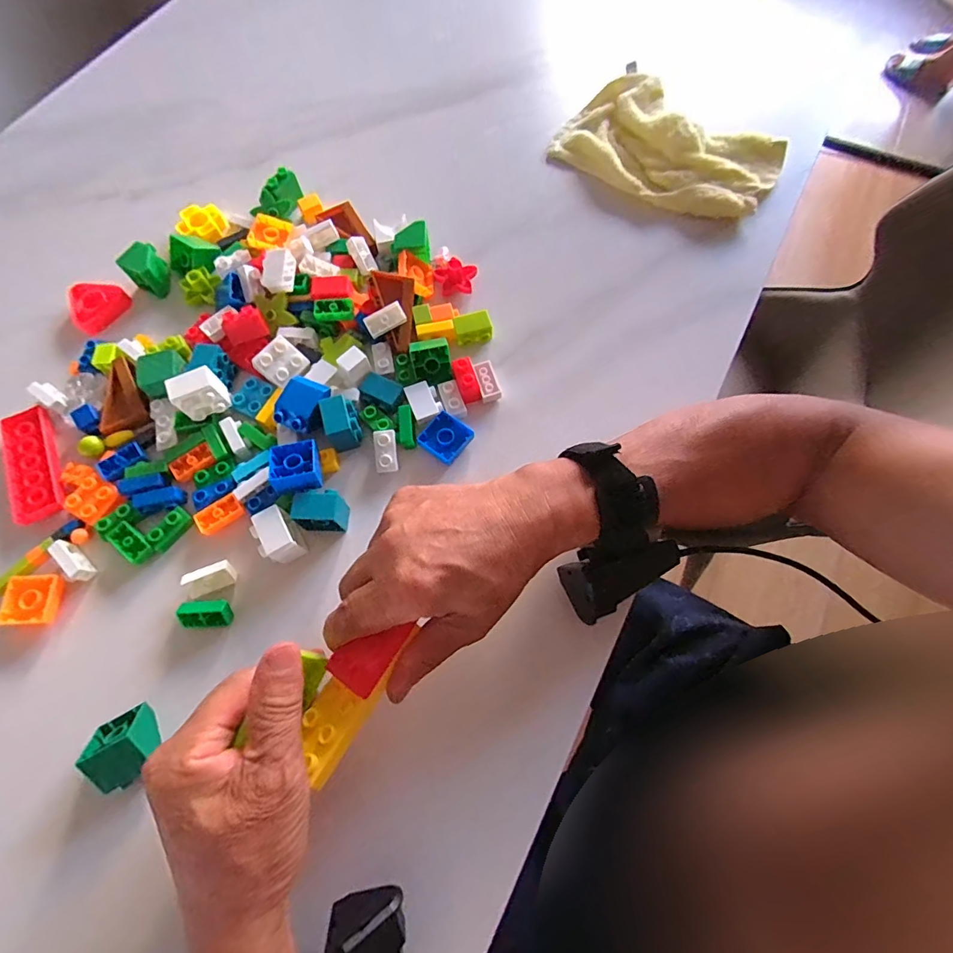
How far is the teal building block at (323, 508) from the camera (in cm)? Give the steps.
Endpoints: (289, 510), (350, 510)
True size ≈ 4.4 cm
Size in pixels = 350 - 289 = 61 px
Focal length ≈ 470 px
Depth = focal length · true size / size in pixels = 470 · 4.4 / 61 = 33.9 cm
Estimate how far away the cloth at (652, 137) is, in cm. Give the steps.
Endpoints: (582, 109), (766, 197)
True size ≈ 20.6 cm
Size in pixels = √((766 - 582)² + (197 - 109)²) = 204 px
Depth = focal length · true size / size in pixels = 470 · 20.6 / 204 = 47.5 cm
